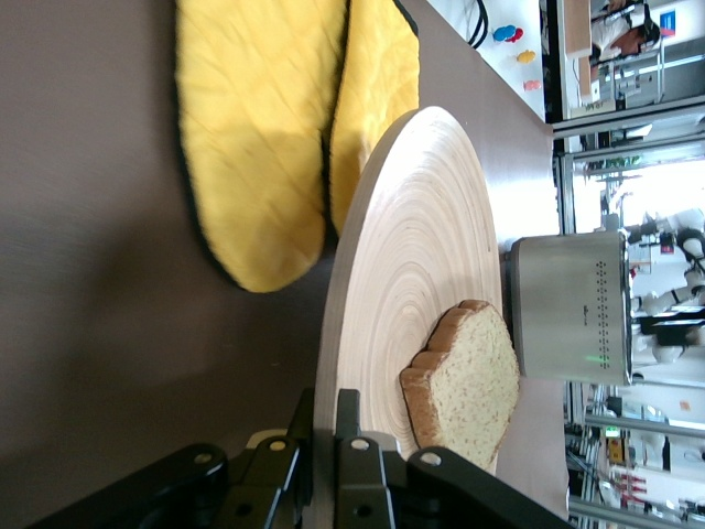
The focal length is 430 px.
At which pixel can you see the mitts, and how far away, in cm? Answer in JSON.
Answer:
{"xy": [263, 143], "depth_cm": 22.0}

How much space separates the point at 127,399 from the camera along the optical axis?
172 mm

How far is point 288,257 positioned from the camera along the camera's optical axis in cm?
23.3

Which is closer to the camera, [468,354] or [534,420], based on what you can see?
[468,354]

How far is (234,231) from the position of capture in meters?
0.20

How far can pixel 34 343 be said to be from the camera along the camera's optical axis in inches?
5.73

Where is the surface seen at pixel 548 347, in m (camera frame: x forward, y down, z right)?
(0.705, 0.130, 0.319)

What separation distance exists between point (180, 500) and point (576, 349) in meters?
0.71

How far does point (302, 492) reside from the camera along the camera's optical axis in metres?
0.12

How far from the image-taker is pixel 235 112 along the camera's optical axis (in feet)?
0.67

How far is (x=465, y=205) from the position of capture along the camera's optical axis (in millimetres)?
309

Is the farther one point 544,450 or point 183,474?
point 544,450

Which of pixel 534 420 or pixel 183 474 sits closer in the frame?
pixel 183 474

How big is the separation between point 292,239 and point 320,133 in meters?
0.07

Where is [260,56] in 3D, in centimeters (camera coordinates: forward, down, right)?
(22.0, -11.0, -5.0)

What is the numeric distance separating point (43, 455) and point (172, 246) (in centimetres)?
9.1

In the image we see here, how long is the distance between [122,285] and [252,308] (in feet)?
0.24

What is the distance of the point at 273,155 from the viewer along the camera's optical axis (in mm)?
226
